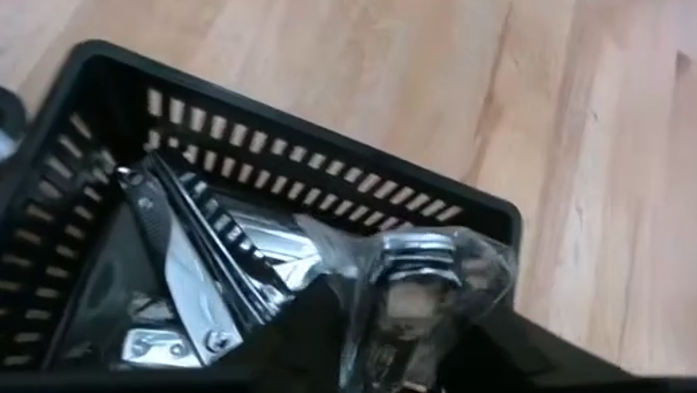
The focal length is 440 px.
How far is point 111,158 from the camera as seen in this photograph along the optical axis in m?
0.15

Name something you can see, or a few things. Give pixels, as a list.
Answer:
- clear-wrapped silvery toiletry packet [421, 296]

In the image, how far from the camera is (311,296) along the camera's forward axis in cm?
8.5

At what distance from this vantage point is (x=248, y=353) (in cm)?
6.2

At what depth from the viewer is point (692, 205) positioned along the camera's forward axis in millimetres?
284

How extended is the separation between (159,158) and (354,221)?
0.256 feet

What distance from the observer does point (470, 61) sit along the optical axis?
0.24m

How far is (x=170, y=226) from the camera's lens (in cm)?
15.1

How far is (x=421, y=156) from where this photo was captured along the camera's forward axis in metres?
0.22

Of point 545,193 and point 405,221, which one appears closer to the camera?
point 405,221

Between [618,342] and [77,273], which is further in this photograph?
[618,342]

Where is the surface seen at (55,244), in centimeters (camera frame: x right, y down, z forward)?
(-9.1, 1.5, 13.4)

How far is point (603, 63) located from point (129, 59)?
0.28m

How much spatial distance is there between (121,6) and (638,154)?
29.9 centimetres

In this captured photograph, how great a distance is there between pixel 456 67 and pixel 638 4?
7.14 inches

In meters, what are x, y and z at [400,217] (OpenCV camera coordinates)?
(0.020, 0.008, 0.172)

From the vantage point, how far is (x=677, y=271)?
0.865ft

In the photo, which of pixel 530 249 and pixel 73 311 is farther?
pixel 530 249
